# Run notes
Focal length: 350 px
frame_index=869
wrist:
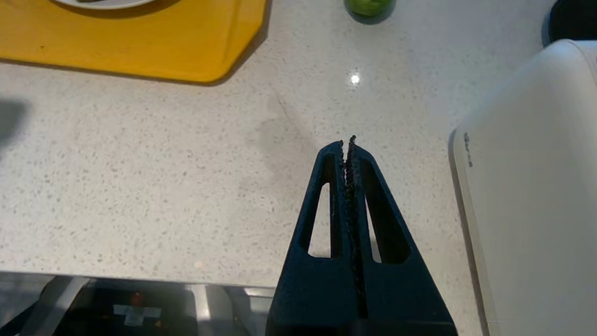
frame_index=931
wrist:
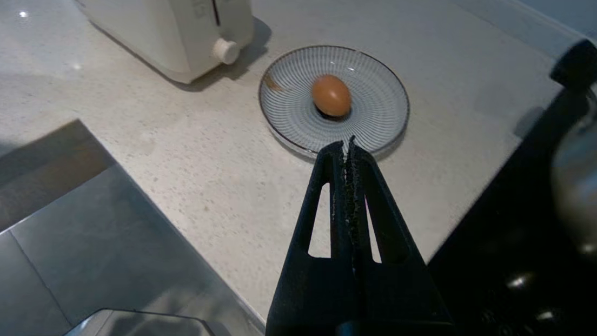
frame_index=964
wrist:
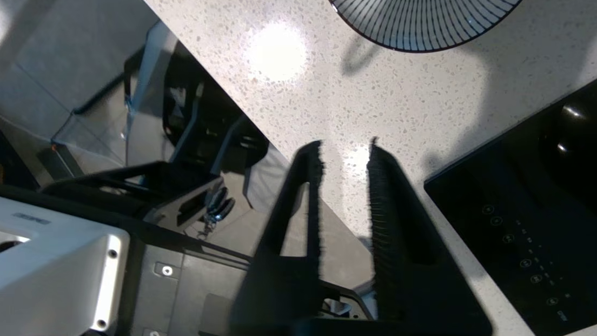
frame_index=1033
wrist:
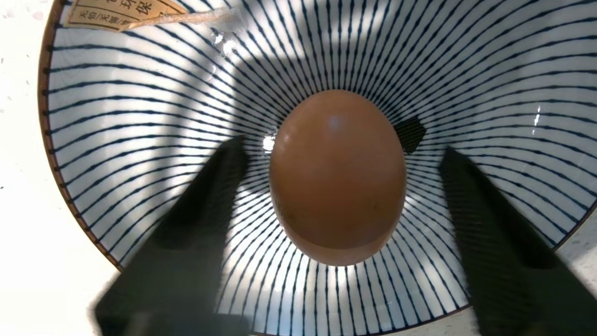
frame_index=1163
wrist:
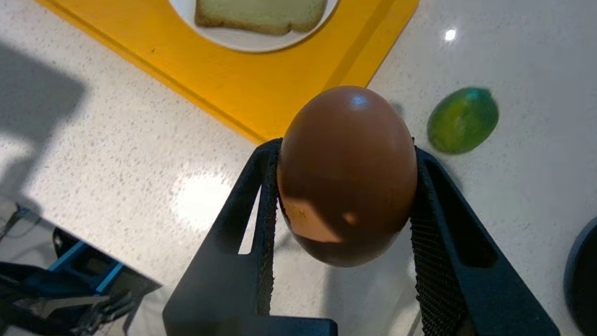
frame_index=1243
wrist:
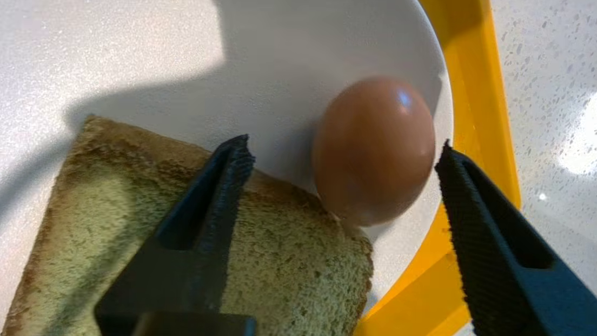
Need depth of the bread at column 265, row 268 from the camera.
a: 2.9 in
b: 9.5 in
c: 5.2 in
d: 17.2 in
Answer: c
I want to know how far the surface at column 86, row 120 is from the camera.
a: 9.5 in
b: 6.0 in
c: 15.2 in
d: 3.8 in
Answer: d
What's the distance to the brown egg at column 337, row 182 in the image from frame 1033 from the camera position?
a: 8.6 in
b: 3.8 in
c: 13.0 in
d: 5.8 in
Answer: b
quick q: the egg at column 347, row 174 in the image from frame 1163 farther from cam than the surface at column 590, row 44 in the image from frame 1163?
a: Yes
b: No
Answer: b
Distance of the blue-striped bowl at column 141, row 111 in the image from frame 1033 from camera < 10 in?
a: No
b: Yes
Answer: b
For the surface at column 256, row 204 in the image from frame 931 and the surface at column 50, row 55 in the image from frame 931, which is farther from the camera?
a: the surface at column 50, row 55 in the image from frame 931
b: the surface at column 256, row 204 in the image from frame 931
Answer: a
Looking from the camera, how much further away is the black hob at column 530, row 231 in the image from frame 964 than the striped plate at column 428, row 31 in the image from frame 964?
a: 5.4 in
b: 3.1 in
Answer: b
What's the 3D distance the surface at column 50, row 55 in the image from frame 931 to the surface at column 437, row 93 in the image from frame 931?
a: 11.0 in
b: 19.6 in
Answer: b
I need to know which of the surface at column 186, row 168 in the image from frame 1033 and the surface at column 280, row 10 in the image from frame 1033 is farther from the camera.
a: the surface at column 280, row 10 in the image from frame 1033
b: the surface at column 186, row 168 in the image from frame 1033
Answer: b
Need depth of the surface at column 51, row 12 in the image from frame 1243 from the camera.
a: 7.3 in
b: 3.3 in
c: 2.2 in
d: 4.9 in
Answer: b
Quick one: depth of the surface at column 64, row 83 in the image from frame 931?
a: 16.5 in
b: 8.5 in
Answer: a
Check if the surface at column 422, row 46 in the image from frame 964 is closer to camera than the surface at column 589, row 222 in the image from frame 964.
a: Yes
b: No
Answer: a
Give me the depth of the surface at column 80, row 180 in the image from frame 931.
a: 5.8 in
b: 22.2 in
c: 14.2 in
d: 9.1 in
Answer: c
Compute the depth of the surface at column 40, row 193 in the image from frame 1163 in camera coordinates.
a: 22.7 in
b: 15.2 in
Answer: b
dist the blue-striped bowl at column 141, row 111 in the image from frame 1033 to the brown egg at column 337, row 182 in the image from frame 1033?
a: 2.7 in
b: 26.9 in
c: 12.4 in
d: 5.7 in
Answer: a
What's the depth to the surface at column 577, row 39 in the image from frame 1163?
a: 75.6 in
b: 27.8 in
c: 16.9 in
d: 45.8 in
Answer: c
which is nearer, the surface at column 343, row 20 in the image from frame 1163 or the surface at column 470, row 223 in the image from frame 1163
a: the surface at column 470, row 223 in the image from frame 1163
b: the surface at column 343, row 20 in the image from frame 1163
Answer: a
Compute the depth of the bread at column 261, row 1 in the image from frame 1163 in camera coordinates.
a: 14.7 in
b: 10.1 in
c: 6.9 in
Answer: a
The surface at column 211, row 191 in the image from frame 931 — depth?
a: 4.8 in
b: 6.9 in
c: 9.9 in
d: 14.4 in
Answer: d
